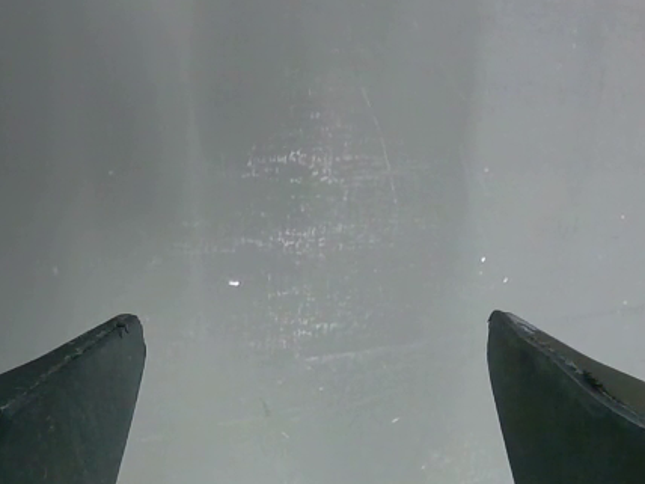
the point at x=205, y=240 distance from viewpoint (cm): 23.1
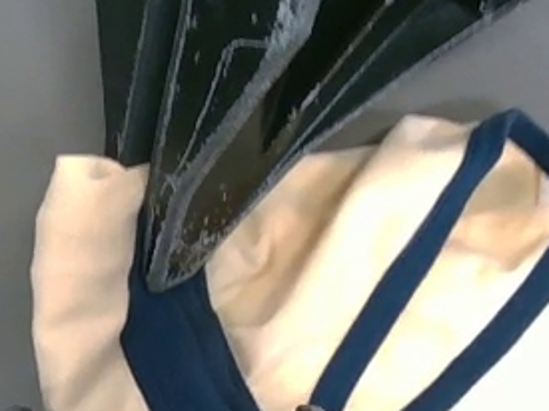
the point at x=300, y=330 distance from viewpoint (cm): 17.8
